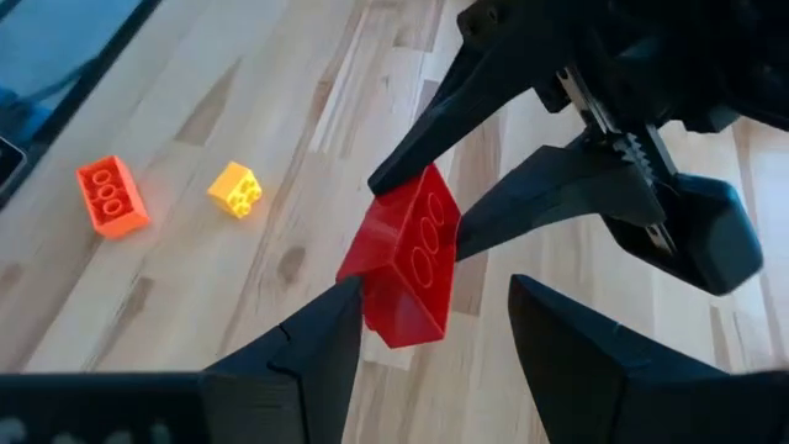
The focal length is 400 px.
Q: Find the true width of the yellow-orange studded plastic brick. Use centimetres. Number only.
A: 3.3
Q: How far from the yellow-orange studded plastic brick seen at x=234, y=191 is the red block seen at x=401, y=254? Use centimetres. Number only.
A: 23.8
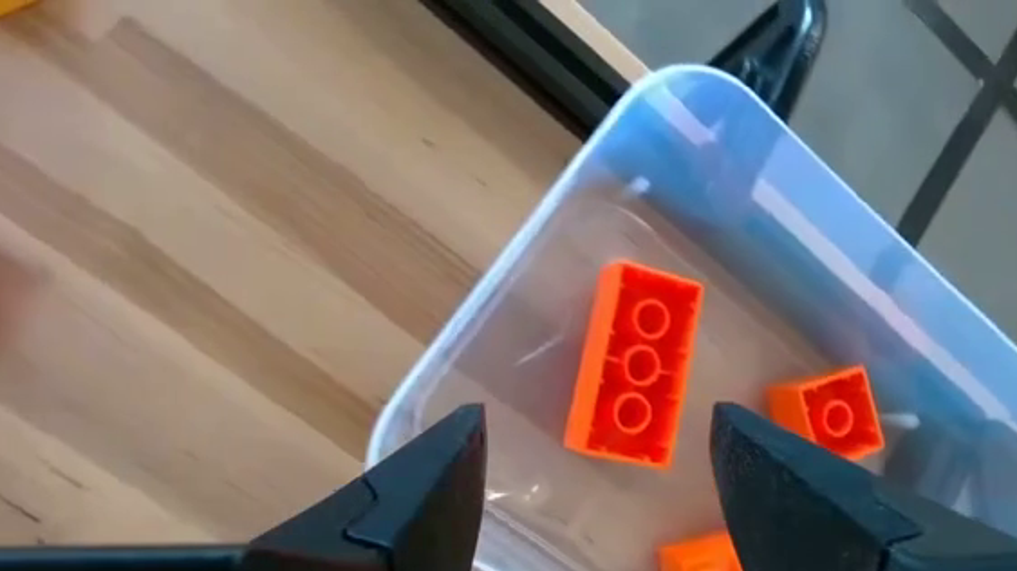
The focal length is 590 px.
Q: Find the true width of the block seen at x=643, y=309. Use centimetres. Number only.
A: 3.5
